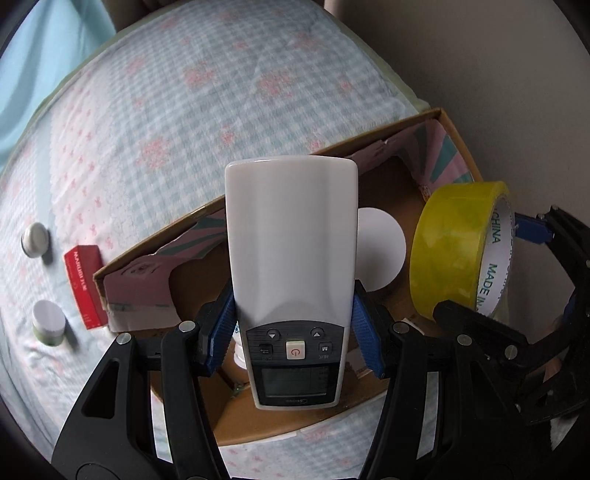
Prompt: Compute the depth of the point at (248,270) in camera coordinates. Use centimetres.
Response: Estimated at 8.8 centimetres.

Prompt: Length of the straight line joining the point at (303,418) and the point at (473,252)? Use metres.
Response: Estimated: 0.149 metres.

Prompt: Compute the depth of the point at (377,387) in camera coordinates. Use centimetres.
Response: Somewhere near 12.0 centimetres.

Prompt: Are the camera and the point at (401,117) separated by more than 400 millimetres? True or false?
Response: false

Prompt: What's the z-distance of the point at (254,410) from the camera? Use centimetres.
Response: Maybe 14.8 centimetres.

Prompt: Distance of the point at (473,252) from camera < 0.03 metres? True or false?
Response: false

